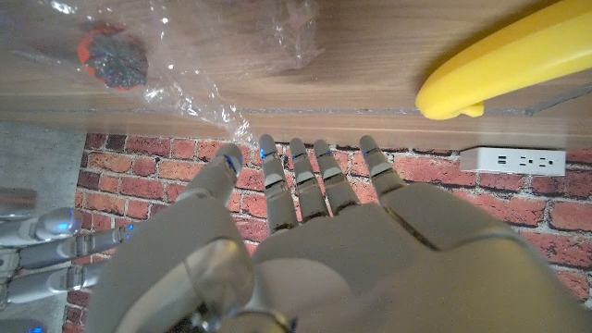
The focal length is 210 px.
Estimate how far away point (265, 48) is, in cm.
16.8
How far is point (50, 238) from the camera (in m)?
0.167
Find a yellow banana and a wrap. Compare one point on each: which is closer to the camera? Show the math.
Yellow banana: at (500, 60), depth: about 12.1 cm
Wrap: at (217, 64), depth: about 19.9 cm
Depths: 12.1 < 19.9
Closer: yellow banana
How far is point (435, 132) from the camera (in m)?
0.362
